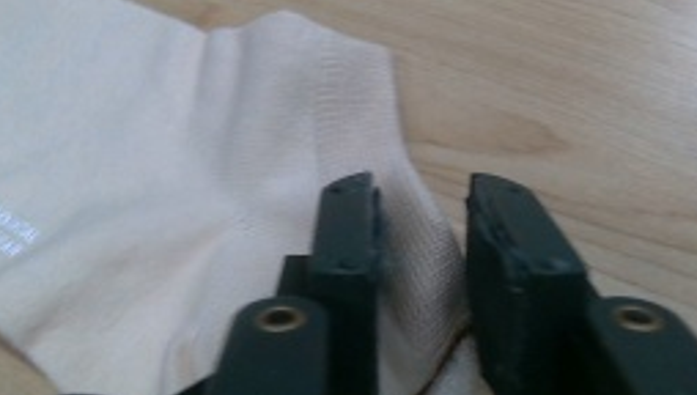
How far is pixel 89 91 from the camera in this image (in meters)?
0.144

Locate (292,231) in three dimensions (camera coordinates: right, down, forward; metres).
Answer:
(-0.009, 0.006, 0.101)

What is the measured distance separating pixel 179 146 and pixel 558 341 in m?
0.093

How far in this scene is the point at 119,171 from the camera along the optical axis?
13.1 centimetres

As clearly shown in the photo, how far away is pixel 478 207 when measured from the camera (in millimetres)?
86

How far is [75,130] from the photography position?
13.8cm

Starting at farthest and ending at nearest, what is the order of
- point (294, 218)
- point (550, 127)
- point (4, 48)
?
point (4, 48) > point (550, 127) > point (294, 218)

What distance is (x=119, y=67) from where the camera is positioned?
14.7cm

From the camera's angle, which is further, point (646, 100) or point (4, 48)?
point (4, 48)

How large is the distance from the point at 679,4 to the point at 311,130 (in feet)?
0.315

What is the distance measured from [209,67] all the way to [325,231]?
78mm

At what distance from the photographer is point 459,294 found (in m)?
0.089

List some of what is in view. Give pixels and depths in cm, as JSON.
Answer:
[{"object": "sock", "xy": [72, 127], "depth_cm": 13.9}]

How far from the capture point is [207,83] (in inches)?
5.54

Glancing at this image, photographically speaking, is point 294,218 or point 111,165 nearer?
point 294,218

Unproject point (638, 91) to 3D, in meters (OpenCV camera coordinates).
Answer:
(0.063, -0.023, 0.127)

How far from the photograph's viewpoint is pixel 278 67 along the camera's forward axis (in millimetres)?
122
